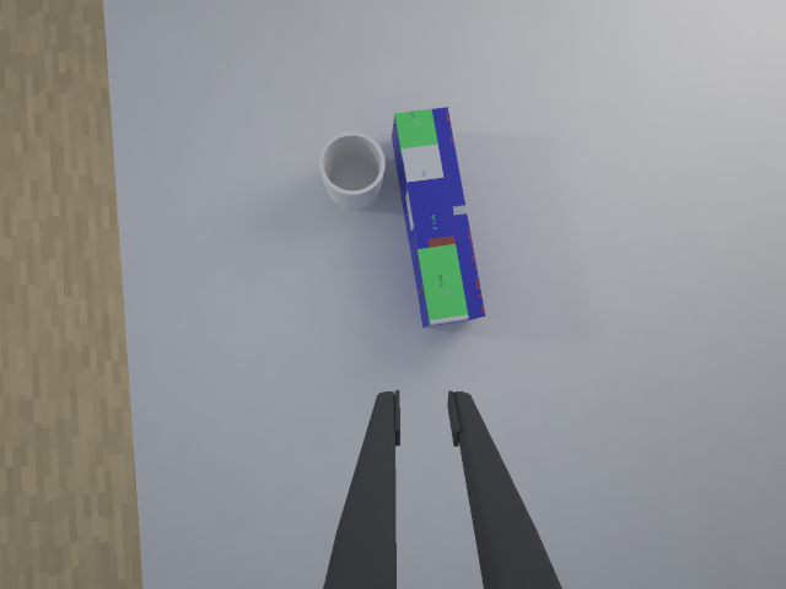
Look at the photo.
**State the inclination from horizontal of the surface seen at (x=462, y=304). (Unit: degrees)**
0 degrees

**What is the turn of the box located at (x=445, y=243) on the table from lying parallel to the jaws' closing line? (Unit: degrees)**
81 degrees

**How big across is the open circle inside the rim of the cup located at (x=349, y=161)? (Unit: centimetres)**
5.6 cm

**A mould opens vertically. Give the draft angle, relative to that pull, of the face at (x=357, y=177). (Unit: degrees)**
90 degrees

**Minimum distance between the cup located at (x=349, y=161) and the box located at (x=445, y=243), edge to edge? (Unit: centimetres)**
1.7 cm

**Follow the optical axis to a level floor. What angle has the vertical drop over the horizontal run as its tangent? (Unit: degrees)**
82 degrees

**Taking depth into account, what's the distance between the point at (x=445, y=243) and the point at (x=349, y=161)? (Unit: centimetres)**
14.6 cm

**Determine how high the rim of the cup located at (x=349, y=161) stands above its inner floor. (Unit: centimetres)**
4.9 cm

